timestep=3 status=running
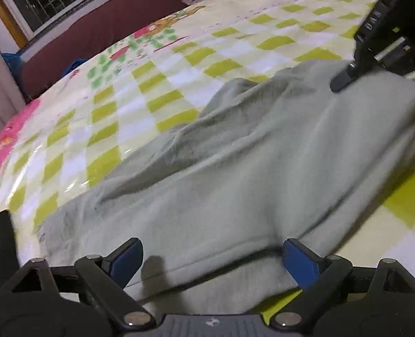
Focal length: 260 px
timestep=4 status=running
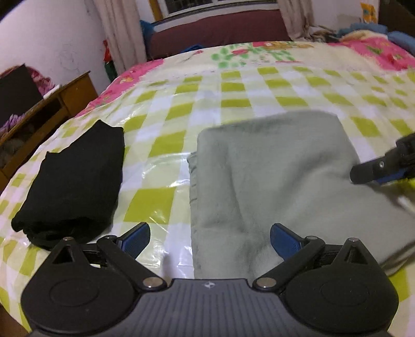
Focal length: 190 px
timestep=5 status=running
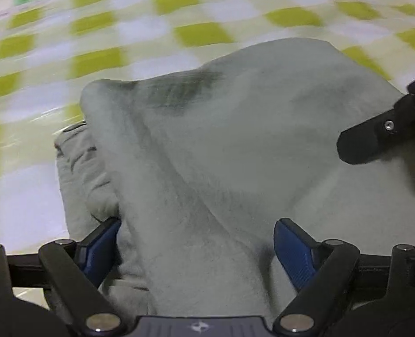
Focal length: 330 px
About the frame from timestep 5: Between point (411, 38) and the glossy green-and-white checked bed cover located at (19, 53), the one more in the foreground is point (411, 38).
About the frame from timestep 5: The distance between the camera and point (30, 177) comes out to 18.7 centimetres.
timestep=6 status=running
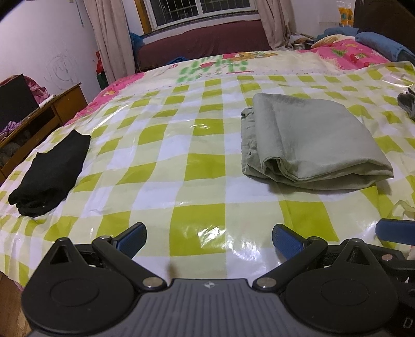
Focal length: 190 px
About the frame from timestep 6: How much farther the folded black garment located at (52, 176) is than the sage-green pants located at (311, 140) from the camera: 6.0 centimetres.
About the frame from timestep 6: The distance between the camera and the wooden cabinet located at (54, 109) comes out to 105.3 centimetres.
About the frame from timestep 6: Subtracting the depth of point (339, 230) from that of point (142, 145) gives 19.3 centimetres.
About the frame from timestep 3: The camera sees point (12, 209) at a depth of 37.0 centimetres.
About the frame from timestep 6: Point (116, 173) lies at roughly 30.2 centimetres from the camera.
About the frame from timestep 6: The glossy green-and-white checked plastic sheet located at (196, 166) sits 26.8 centimetres from the camera.
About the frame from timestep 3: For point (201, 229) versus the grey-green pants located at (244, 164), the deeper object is the grey-green pants located at (244, 164).
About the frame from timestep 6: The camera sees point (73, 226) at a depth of 22.8 centimetres.
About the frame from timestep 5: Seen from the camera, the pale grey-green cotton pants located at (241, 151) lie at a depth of 17.1 centimetres.
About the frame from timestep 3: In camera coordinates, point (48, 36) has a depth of 173.7 centimetres.
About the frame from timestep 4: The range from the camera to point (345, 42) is 69.7 centimetres.
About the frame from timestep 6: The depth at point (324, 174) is 18.5 centimetres.
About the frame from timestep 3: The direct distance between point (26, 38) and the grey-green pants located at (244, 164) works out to 262.4 centimetres.
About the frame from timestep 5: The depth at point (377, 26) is 30.5 centimetres.
